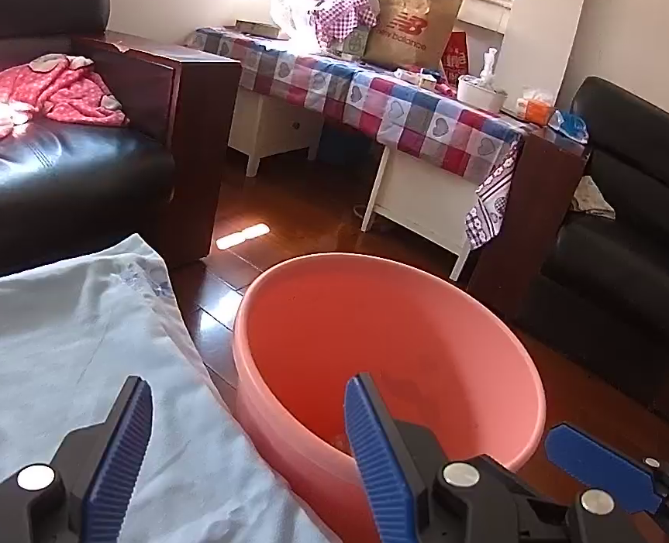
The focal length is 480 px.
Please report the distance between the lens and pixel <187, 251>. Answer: about 1165 millimeters
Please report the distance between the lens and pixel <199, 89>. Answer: about 928 millimeters
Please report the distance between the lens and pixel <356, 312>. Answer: about 415 millimeters
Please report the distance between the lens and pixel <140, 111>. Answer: about 983 millimeters
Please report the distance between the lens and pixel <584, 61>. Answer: about 1602 millimeters
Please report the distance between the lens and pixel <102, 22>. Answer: about 1143 millimeters
